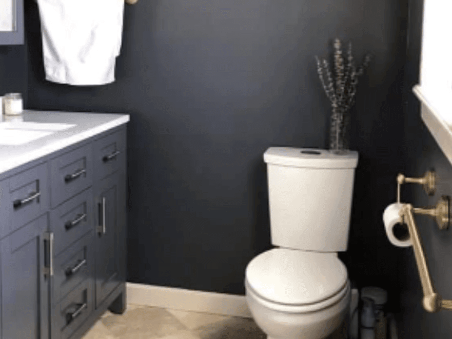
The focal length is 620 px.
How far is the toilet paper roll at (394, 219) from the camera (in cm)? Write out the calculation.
Opposite edges: (394, 203), (400, 247)
Real size ≈ 11.1 cm
Size in the image = √((400 − 394)² + (247 − 203)²) = 44 px
Depth = focal length × real size / size in the image = 620 × 11.1 / 44 = 156.4 cm
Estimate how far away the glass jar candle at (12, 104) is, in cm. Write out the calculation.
Opposite edges: (12, 92), (12, 115)
Real size ≈ 9.3 cm
Size in the image = 115 − 92 = 23 px
Depth = focal length × real size / size in the image = 620 × 9.3 / 23 = 250.7 cm
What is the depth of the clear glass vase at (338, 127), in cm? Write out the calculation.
Opposite edges: (337, 108), (337, 152)
Real size ≈ 18.0 cm
Size in the image = 152 − 108 = 44 px
Depth = focal length × real size / size in the image = 620 × 18.0 / 44 = 253.6 cm
